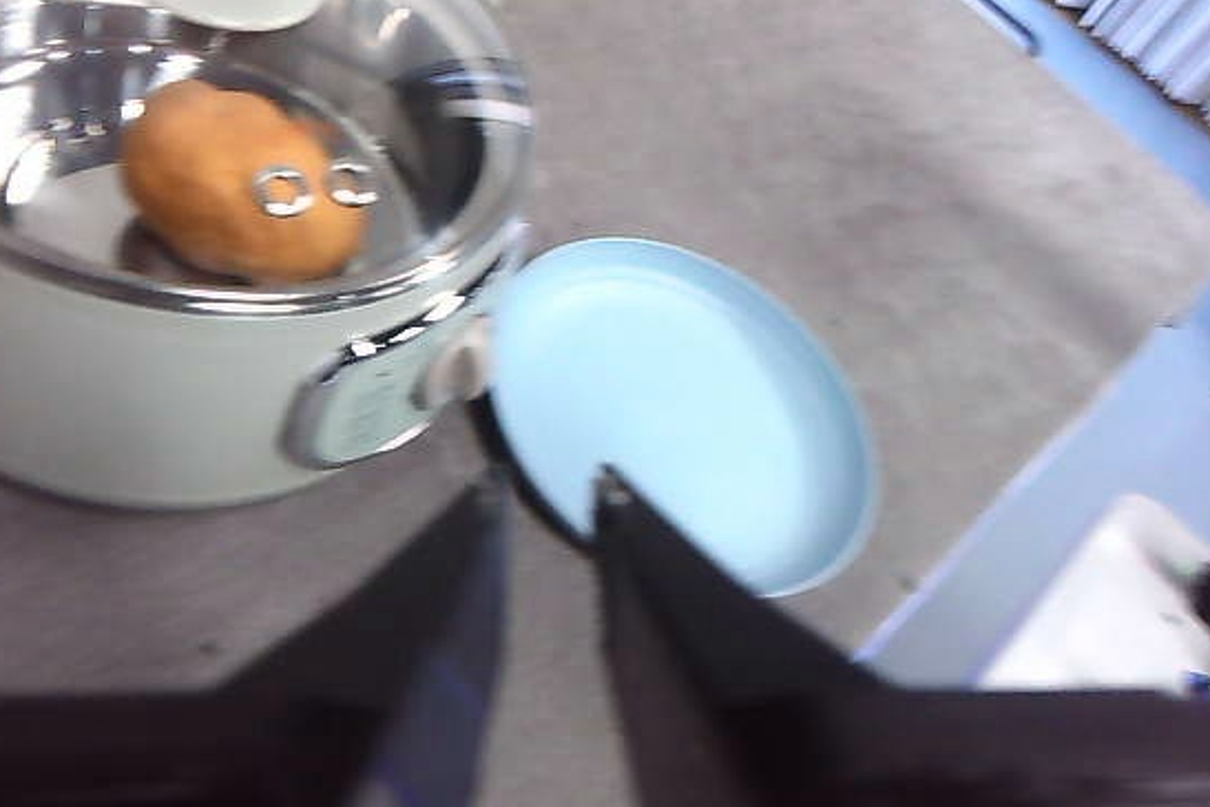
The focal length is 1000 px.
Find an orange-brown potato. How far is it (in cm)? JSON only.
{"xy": [233, 180], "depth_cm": 35.6}
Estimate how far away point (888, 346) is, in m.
0.60
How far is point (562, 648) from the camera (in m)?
0.40
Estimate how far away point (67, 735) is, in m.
0.06
